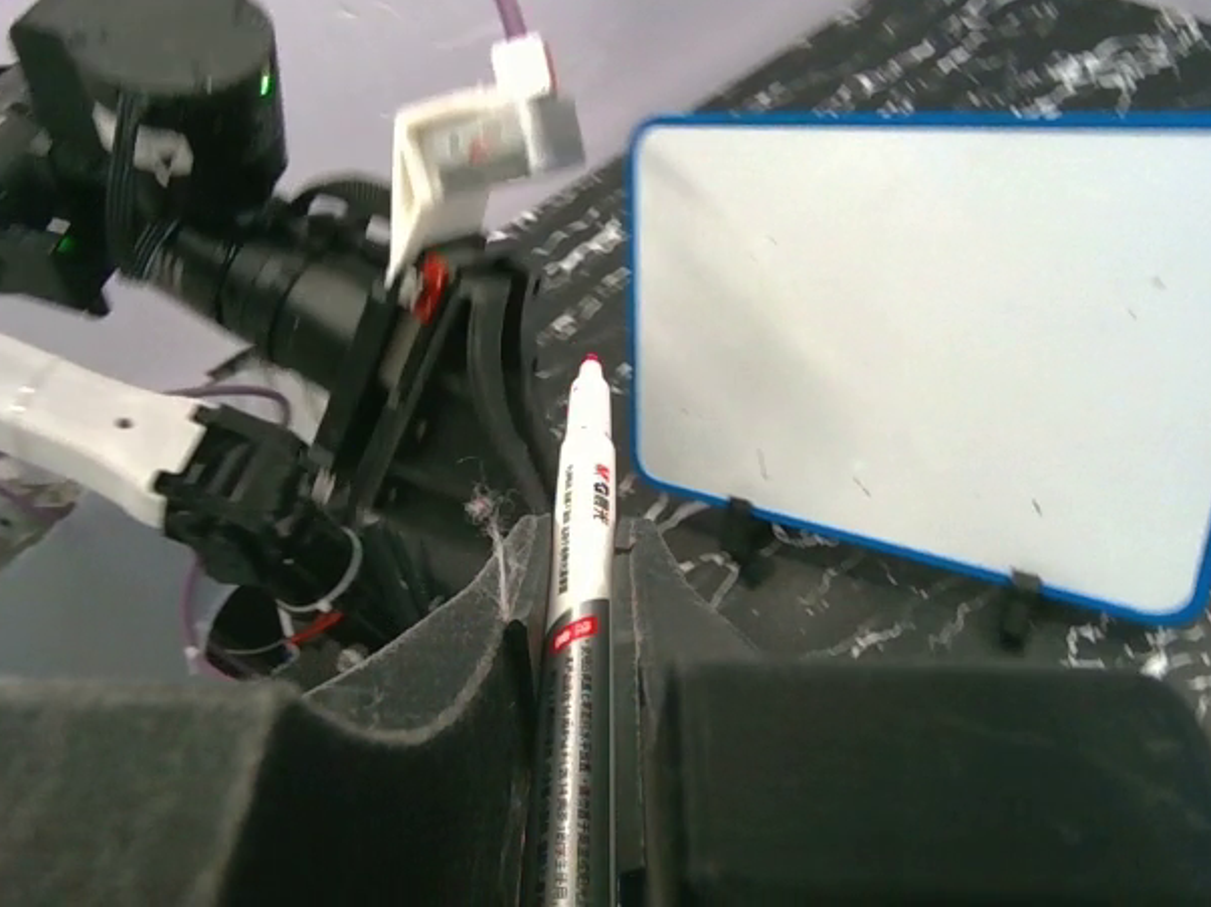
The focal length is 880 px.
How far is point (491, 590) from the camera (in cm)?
10.7
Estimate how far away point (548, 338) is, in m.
0.674
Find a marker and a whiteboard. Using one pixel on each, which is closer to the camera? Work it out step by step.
Marker: pixel (586, 455), depth ≈ 15.2 cm
Whiteboard: pixel (964, 365), depth ≈ 39.3 cm
Comparison: 15.2 < 39.3
Closer to the camera: marker
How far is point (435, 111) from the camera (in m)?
0.260
